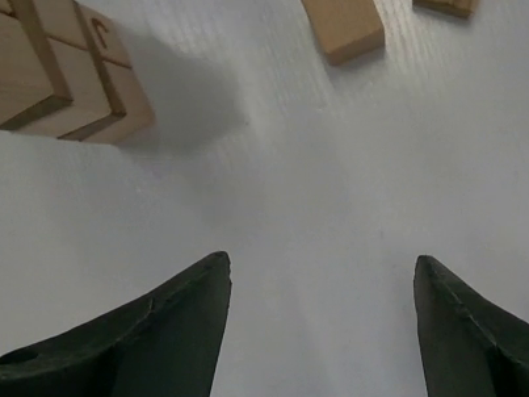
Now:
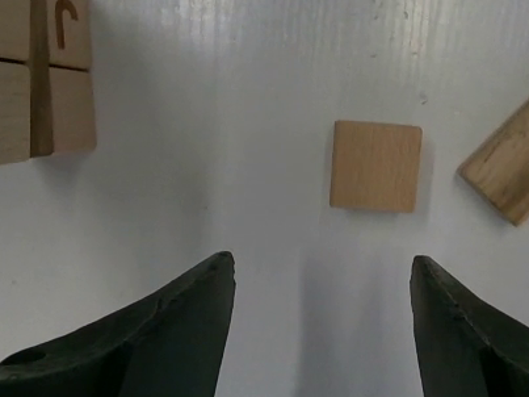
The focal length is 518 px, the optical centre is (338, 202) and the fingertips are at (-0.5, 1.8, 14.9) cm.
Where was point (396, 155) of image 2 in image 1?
out of view
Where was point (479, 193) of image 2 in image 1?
[434, 6]
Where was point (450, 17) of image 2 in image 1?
out of view
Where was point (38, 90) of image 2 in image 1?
[101, 71]
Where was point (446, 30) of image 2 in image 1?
out of view
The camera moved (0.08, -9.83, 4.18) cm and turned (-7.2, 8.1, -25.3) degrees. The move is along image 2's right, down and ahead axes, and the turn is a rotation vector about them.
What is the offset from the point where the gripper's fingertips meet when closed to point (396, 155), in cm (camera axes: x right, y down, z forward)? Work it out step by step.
Same point in image 1: out of view, so can't triangulate
Depth: about 17.5 cm
Right of the camera = (x - centre x) * depth / focal length = (396 - 338) * 17.5 / 518 = 2.0 cm
Down from the camera = (y - centre y) * depth / focal length = (155 - 202) * 17.5 / 518 = -1.6 cm
Offset = (right, down, depth) - fingertips = (2.0, -1.6, 17.5) - (-0.5, 1.8, 14.9) = (2.5, -3.4, 2.6) cm
Between the fingers? no
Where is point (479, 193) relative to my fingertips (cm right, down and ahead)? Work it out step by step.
Same point in image 1: (434, 6)
Lens distortion: small
Corrected for the turn = (434, 6) rotated by (7.2, -8.1, 25.3) degrees = (455, -17)
Disparity in y = -17 - 193 = -210 px
Pixels from centre = -17 - 202 = -219 px
Depth = (focal length * move down - pixels from centre * move ahead) / disparity = (518 * (-9.83) - (-219) * 4.18) / (-210) = (-5091.94 - (-915.42)) / (-210) = -4176.52 / (-210) = 19.9 cm
Right of the camera = (x - centre x) * depth / focal length = (479 - 338) * 19.9 / 518 = 5.4 cm
Down from the camera = (y - centre y) * depth / focal length = (193 - 202) * 19.9 / 518 = -0.3 cm
Offset = (right, down, depth) - fingertips = (5.4, -0.3, 19.9) - (-0.5, 1.8, 14.9) = (5.9, -2.1, 5.0) cm
Between the fingers? no
